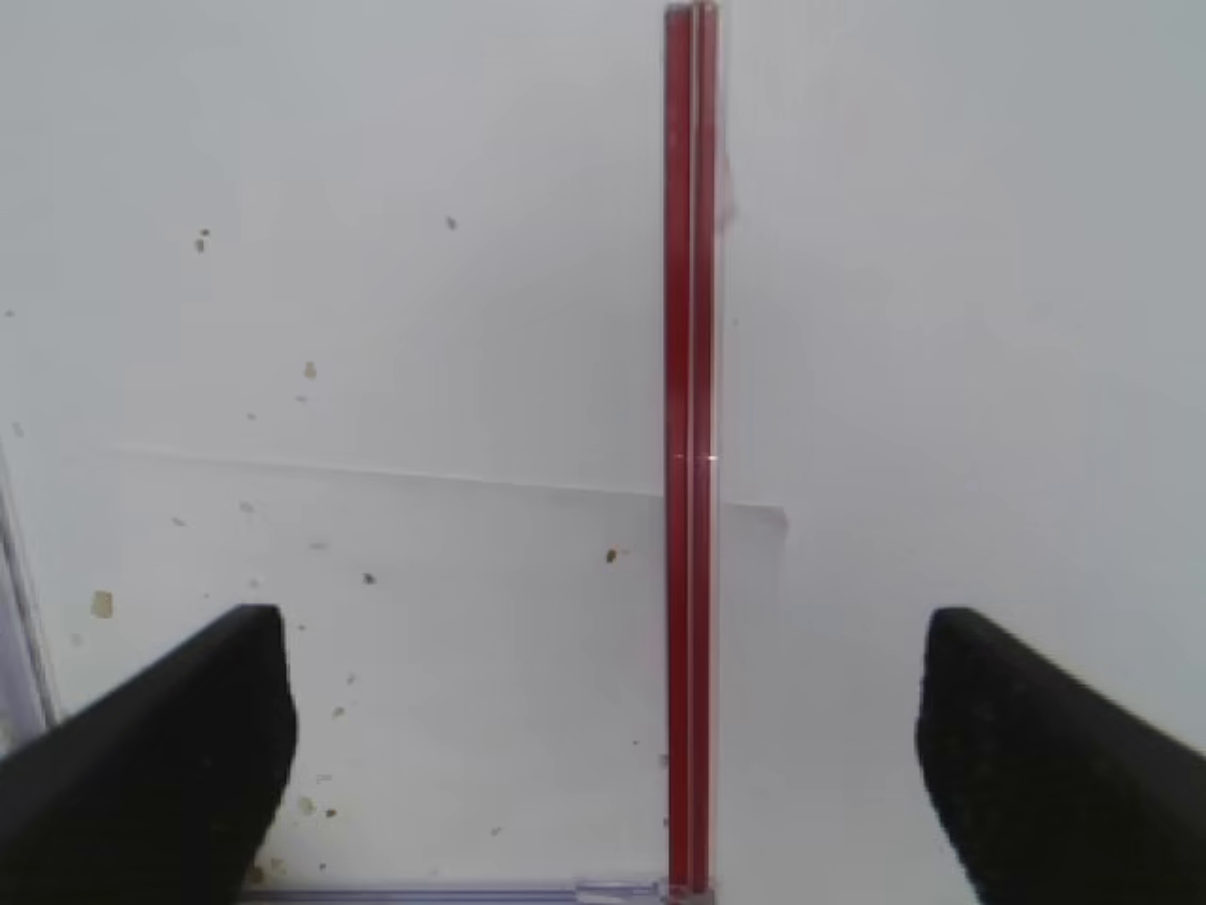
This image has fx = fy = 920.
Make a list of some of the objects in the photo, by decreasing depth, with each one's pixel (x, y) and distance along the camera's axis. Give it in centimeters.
- clear plastic strip: [25, 702]; 23.2 cm
- brown crumb: [102, 600]; 22.3 cm
- red plastic strip: [677, 217]; 19.4 cm
- red plastic strip: [705, 125]; 18.9 cm

